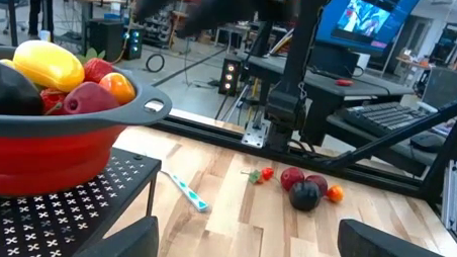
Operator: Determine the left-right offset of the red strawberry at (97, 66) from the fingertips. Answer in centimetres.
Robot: 12.1 to the left
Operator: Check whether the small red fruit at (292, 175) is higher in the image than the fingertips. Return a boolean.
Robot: True
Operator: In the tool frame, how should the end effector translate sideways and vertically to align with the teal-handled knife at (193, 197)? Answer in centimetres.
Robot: 4.7 to the left / 12.5 down
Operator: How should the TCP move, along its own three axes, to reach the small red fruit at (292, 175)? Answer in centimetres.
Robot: 10.3 to the right / 12.4 down / 39.1 forward
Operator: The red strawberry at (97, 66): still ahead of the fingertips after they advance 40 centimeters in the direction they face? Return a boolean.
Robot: False
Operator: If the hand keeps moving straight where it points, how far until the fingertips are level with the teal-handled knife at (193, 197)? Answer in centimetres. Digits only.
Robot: 30.6
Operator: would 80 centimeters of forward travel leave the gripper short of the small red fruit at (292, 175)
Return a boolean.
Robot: False
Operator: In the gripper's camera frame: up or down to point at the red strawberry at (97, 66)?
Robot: up
